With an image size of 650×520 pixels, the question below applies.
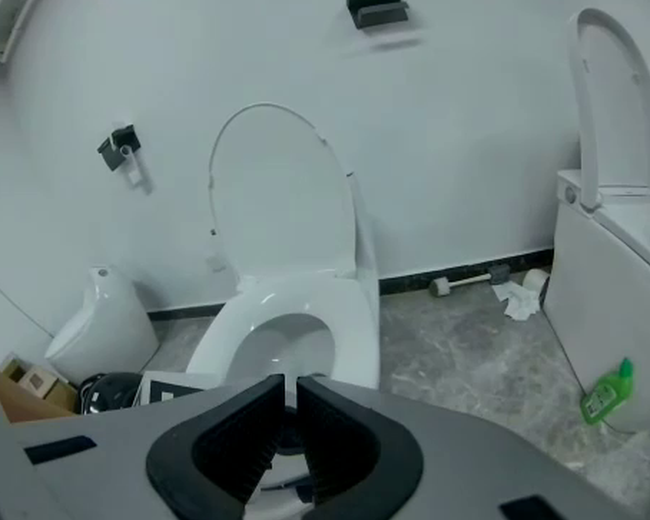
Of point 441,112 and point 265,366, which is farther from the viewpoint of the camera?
point 441,112

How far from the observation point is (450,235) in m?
0.82

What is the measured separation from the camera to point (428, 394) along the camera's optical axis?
560 millimetres

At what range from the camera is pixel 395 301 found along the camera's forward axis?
0.92 meters

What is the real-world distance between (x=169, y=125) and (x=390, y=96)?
812mm

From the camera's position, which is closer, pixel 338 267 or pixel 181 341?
pixel 338 267

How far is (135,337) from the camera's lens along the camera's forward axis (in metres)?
0.85

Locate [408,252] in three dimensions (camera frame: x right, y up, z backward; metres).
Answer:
(0.343, 0.030, -0.874)

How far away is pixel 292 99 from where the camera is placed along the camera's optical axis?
2.018 feet

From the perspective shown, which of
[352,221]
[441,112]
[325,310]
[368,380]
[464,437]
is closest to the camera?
[464,437]

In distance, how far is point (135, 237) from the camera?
93.0 cm

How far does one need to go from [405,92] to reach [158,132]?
3.052 feet

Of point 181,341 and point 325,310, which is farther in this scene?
point 181,341

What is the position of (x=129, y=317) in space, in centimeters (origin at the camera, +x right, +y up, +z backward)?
(-101.7, -29.7, -84.1)

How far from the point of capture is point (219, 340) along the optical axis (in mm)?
396

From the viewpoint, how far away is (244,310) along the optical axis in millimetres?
459

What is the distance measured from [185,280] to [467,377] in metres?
1.34

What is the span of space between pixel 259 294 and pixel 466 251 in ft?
2.74

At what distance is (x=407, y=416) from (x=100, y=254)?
71.53 inches

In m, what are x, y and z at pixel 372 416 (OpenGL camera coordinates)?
(0.019, -0.055, -0.067)

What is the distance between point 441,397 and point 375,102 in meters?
0.91

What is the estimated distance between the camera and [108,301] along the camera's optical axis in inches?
29.41

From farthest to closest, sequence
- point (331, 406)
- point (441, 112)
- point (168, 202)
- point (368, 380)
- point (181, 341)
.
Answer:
1. point (181, 341)
2. point (168, 202)
3. point (441, 112)
4. point (368, 380)
5. point (331, 406)
